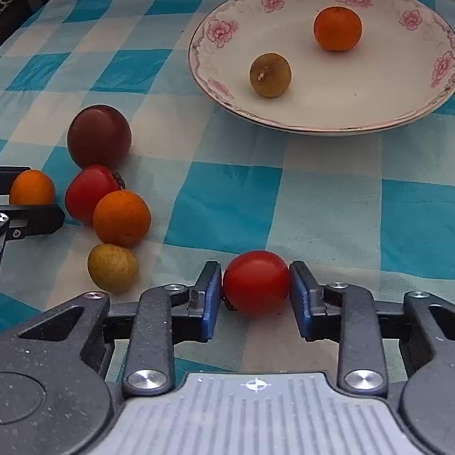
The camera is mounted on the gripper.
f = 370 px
1. Not the length, the width: how wide is the brown longan? Reply in plain English.
My estimate is 2.7 centimeters.
2. Distance of the tangerine from the lens? Reply in plain English.
The depth is 24.2 centimeters.
3. Roughly how far is the tangerine at (337, 29) from the white floral plate at (430, 108) in the actual scene? Reply in plain English.
Somewhere around 10.0 centimeters.
4. Is the blue-and-white checked cloth or the red tomato the nearer one? Reply in plain English.
Closer: the red tomato
